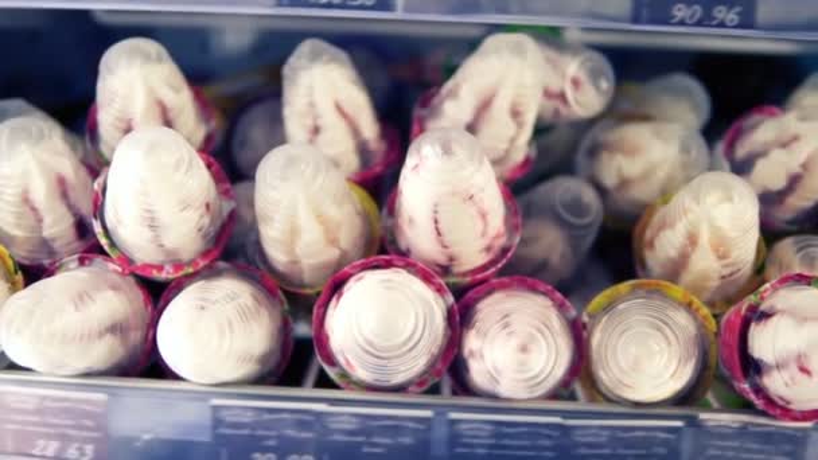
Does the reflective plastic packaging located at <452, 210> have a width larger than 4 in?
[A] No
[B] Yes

[A] No

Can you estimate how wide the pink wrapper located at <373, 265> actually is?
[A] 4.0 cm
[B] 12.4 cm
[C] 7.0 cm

[C] 7.0 cm

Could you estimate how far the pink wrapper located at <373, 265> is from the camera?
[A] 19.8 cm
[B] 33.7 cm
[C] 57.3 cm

[C] 57.3 cm

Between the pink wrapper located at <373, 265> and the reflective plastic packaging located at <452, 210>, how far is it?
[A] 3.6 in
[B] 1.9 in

[B] 1.9 in

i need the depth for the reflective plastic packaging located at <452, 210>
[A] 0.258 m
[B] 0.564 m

[B] 0.564 m

